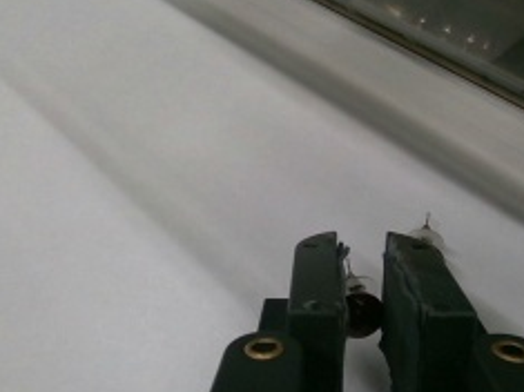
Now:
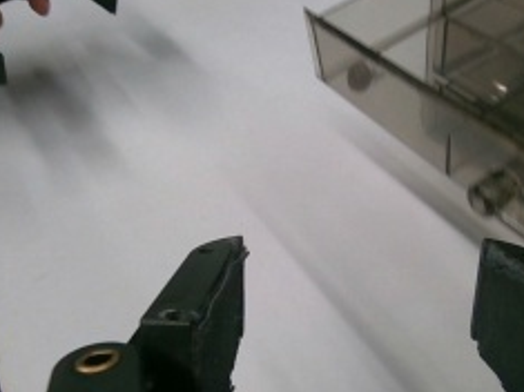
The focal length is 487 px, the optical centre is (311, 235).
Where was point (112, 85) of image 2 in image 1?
out of view
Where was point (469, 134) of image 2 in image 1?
moved
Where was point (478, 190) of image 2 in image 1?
moved
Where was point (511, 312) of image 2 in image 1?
on the gripper
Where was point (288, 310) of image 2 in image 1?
[17, 159]
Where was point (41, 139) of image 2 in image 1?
out of view
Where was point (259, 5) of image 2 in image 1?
out of view
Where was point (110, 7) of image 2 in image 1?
out of view
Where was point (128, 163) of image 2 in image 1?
out of view
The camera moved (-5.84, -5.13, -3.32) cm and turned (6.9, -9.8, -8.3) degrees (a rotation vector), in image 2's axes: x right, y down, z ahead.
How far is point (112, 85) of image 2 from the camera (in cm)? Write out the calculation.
In image 1: out of view, so can't triangulate
Estimated depth ~ 35.6 cm
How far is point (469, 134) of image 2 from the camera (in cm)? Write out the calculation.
In image 1: it moved, so can't triangulate
Estimated depth ~ 13.6 cm
